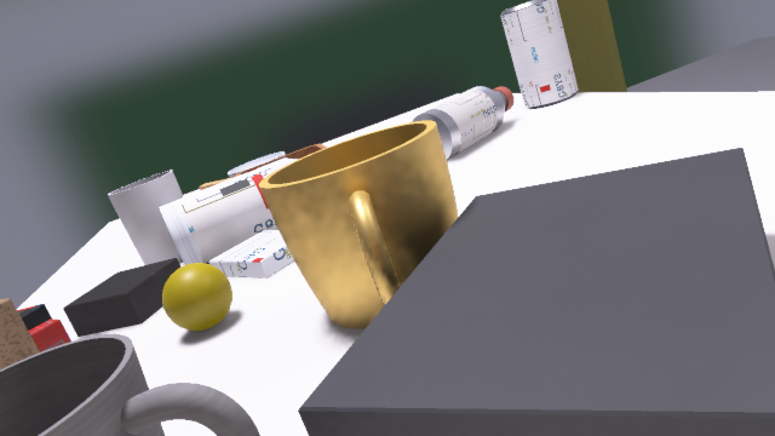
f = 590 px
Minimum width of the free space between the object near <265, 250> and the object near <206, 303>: 44mm
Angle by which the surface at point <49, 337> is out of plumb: 0 deg
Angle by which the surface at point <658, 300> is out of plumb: 90 deg
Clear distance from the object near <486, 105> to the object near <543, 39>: 36mm
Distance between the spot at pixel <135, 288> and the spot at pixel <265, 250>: 98mm
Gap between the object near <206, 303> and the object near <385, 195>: 64mm
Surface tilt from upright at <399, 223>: 4 deg
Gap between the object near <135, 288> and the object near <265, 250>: 23mm
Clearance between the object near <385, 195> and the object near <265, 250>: 93mm
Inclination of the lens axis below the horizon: 15 deg
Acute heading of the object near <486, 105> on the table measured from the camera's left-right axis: 48 deg
